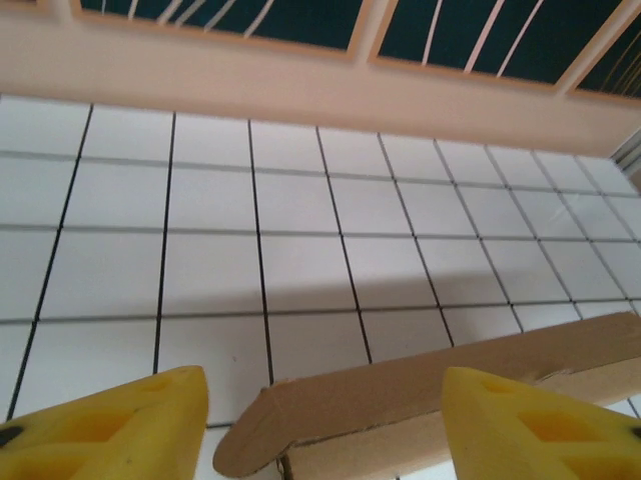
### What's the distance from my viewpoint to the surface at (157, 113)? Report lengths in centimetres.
approximately 52.3cm

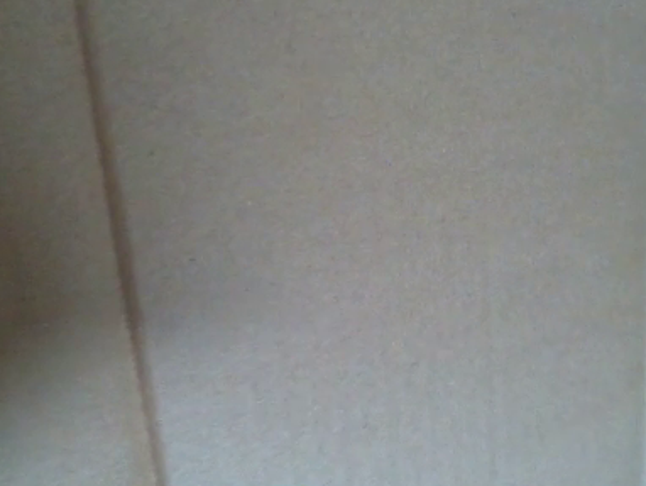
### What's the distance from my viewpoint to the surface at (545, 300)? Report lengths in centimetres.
approximately 19.9cm

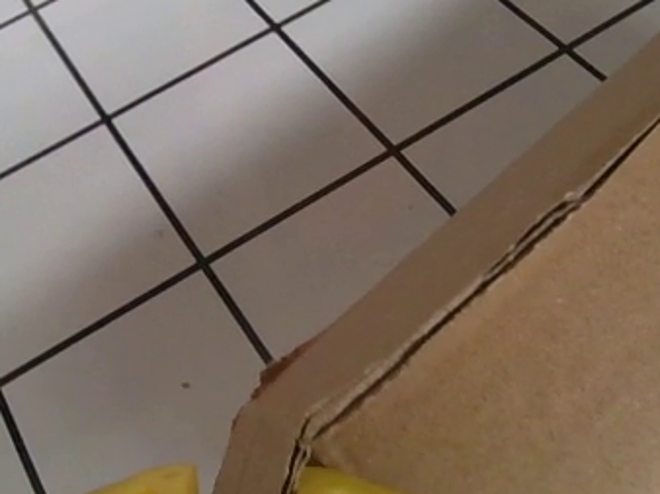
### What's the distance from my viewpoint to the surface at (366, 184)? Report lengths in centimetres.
approximately 34.4cm

